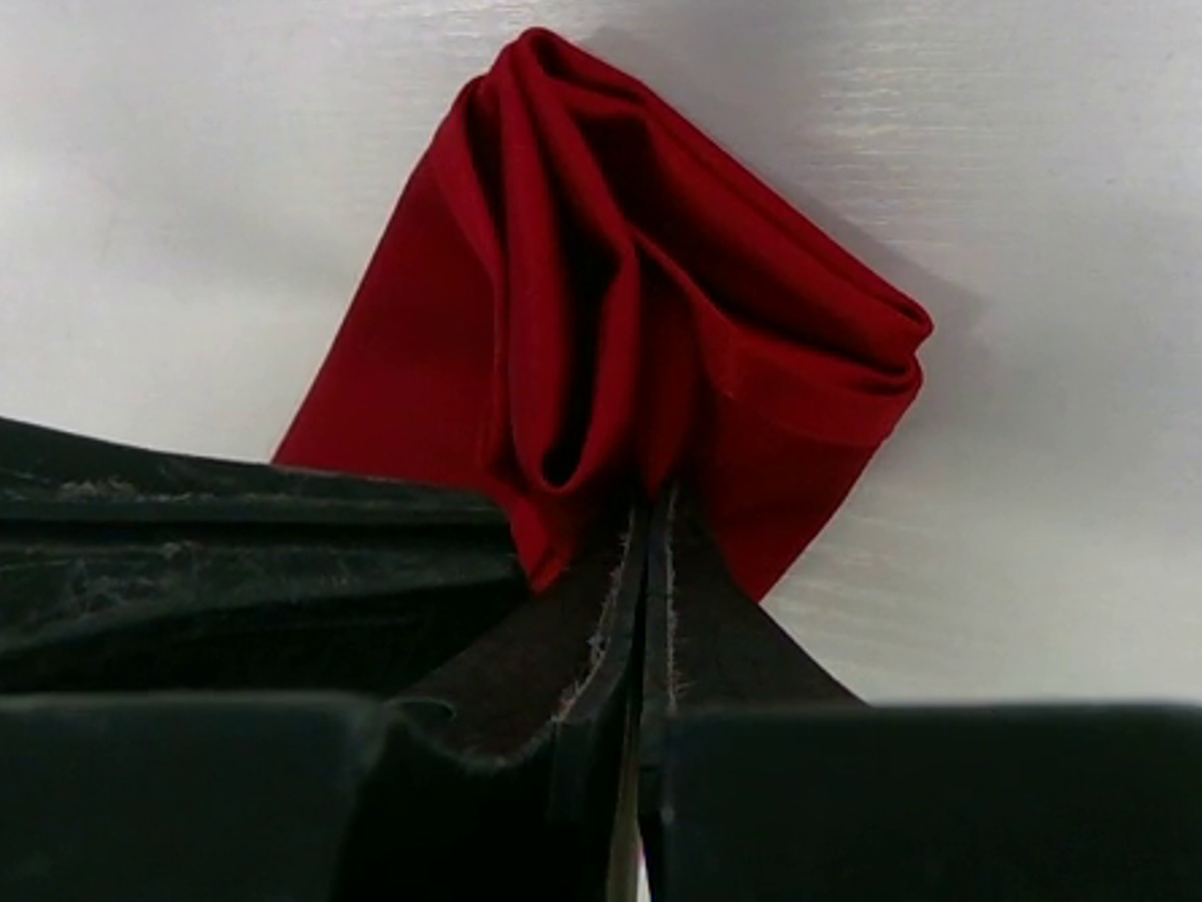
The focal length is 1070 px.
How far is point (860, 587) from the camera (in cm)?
18.1
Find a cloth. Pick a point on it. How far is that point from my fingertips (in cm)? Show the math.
Where the fingertips would meet: pixel (656, 513), depth ≈ 14.9 cm
Cloth: pixel (595, 314), depth ≈ 14.7 cm
Ahead = object depth − fingertip depth = 14.7 − 14.9 = -0.2 cm
Right of the fingertips ≈ -0.8 cm
Down from the fingertips ≈ -2.8 cm
Distance = √(ahead² + right² + down²) = √((-0.2)² + (-0.8)² + (-2.8)²) = 2.9 cm
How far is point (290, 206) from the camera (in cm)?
19.6
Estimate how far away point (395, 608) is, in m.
0.104
